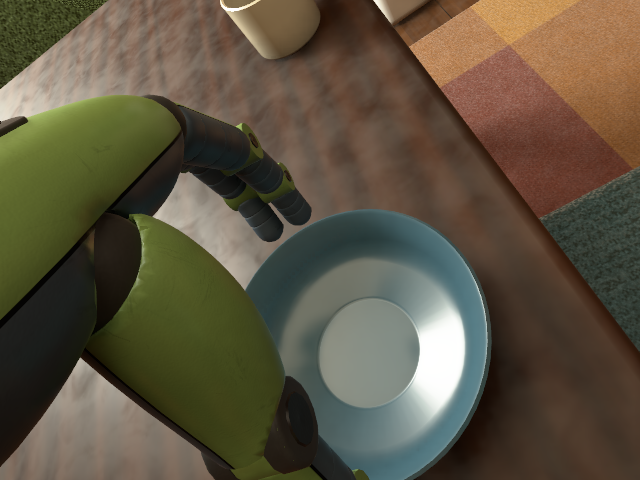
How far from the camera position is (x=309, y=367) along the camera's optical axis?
334 mm

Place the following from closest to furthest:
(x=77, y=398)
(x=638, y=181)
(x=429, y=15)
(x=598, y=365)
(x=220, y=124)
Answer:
1. (x=220, y=124)
2. (x=598, y=365)
3. (x=77, y=398)
4. (x=638, y=181)
5. (x=429, y=15)

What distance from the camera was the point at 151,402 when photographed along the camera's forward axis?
85mm

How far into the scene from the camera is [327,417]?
1.016ft

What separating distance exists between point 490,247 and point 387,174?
11.1 cm

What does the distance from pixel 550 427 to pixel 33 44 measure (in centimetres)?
189.5

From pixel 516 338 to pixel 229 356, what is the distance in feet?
0.82

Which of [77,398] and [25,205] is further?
[77,398]

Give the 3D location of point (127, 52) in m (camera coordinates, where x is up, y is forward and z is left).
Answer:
(0.302, 0.736, 0.310)

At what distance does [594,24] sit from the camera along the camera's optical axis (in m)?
1.22

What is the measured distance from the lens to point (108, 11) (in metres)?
0.85

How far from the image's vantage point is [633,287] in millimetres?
550

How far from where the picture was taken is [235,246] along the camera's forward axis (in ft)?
1.43

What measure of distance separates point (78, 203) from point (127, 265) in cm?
1.2

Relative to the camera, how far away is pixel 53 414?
45.4cm

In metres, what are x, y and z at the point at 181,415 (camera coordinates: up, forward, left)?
(-0.033, 0.087, 0.026)

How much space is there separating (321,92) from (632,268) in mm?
433

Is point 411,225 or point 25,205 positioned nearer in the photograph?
point 25,205

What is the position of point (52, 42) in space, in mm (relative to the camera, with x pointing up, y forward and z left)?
(685, 1588, 928)

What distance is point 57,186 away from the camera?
71mm

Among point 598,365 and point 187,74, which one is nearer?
point 598,365

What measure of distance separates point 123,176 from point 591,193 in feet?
2.23

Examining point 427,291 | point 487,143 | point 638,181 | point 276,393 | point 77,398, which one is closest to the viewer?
point 276,393
